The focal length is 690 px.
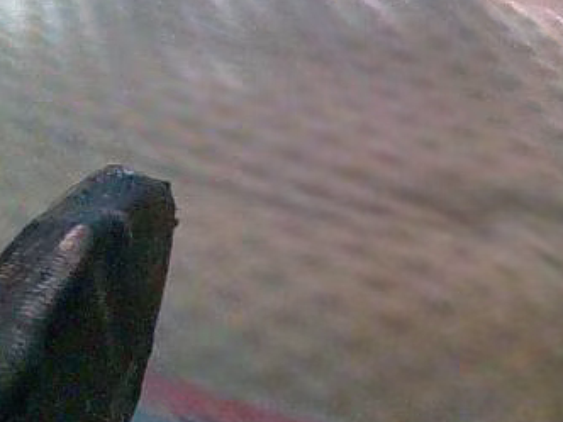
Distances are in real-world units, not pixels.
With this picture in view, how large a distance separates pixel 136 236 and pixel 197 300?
7.97 inches

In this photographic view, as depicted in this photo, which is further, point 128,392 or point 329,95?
point 329,95

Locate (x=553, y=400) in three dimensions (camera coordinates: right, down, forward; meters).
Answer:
(0.099, 0.069, 0.248)

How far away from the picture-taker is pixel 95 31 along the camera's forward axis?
0.38 meters

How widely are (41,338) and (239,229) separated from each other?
23.1 centimetres

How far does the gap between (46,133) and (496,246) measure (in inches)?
8.44

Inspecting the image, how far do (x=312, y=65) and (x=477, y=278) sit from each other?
0.14 meters

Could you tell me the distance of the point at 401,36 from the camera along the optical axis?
0.35 meters

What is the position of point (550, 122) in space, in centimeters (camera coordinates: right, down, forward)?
(12.4, -4.0, 30.5)

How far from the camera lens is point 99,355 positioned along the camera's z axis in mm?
79

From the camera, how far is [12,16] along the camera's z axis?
0.40 meters

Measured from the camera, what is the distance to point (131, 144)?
1.073 ft

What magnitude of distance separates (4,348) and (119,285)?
20 mm

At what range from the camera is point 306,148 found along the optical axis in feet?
1.03

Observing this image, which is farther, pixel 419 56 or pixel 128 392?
pixel 419 56

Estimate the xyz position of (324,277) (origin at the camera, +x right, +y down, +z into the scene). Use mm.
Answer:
(18, 27, 283)

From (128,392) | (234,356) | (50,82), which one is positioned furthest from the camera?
(50,82)

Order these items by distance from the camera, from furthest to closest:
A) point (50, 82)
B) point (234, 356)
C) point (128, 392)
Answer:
1. point (50, 82)
2. point (234, 356)
3. point (128, 392)

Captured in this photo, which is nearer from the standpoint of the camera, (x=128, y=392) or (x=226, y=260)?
(x=128, y=392)

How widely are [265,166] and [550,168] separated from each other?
12.6 centimetres

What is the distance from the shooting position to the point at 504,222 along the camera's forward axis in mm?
282

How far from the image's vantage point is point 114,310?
83 millimetres

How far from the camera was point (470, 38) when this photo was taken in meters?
0.34
